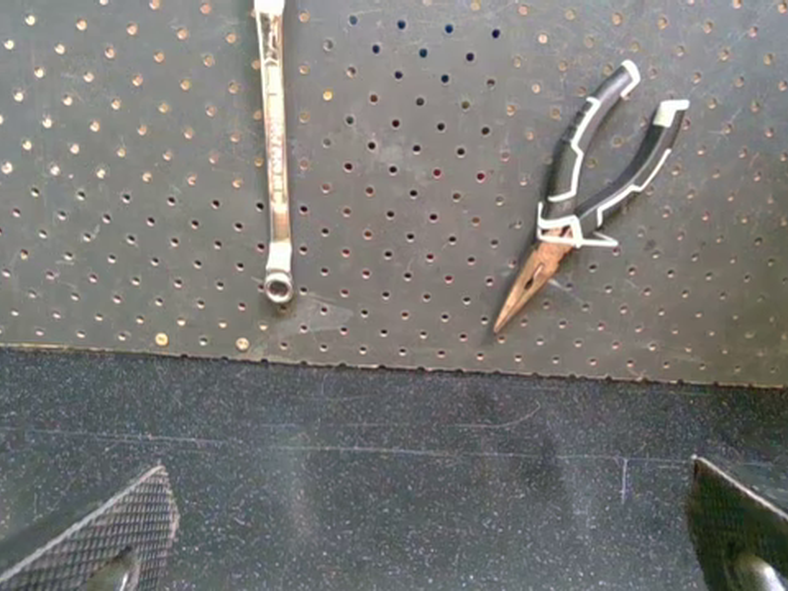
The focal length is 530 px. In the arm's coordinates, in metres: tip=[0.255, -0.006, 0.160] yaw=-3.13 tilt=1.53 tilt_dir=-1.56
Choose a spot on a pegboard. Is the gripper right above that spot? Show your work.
Pegboard: at (398, 197)
Where the gripper would land: below the image
Gap right in the image ≈ -0.025 m
Gap up in the image ≈ 0.240 m
Image right, in the arm's axes = (cos(yaw), sin(yaw)) = (cos(-3.13), sin(-3.13)) = (-1.000, -0.012)
Image up, in the arm's axes = (-sin(yaw), cos(yaw)) = (0.012, -1.000)
Move = gap right × image right + gap up × image up = -0.025 × (-1.000, -0.012) + 0.240 × (0.012, -1.000) = (0.028, -0.240) m
New position = tip + move = (0.255, -0.006) + (0.028, -0.240) = (0.283, -0.246) m
Distance to move = √(0.028² + (-0.240)²) = 0.242 m
Lined up (within 0.02 m)? 0.242 ≥ 0.02, so no
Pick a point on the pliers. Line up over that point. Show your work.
Pliers: at (565, 178)
Where the gripper would land: below the image
Gap right in the image ≈ 0.071 m
Gap up in the image ≈ 0.242 m
Image right, in the arm's axes = (cos(yaw), sin(yaw)) = (cos(-3.13), sin(-3.13)) = (-1.000, -0.012)
Image up, in the arm's axes = (-sin(yaw), cos(yaw)) = (0.012, -1.000)
Move = gap right × image right + gap up × image up = 0.071 × (-1.000, -0.012) + 0.242 × (0.012, -1.000) = (-0.068, -0.243) m
New position = tip + move = (0.255, -0.006) + (-0.068, -0.243) = (0.187, -0.249) m
Distance to move = √((-0.068)² + (-0.243)²) = 0.252 m
Lined up before the move (within 0.02 m)? 0.252 ≥ 0.02, so no
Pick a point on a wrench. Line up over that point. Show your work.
Wrench: at (276, 150)
Where the gripper would land: below the image
Gap right in the image ≈ -0.095 m
Gap up in the image ≈ 0.229 m
Image right, in the arm's axes = (cos(yaw), sin(yaw)) = (cos(-3.13), sin(-3.13)) = (-1.000, -0.012)
Image up, in the arm's axes = (-sin(yaw), cos(yaw)) = (0.012, -1.000)
Move = gap right × image right + gap up × image up = -0.095 × (-1.000, -0.012) + 0.229 × (0.012, -1.000) = (0.098, -0.228) m
New position = tip + move = (0.255, -0.006) + (0.098, -0.228) = (0.353, -0.234) m
Distance to move = √(0.098² + (-0.228)²) = 0.248 m
Lined up before the move (within 0.02 m)? 0.248 ≥ 0.02, so no
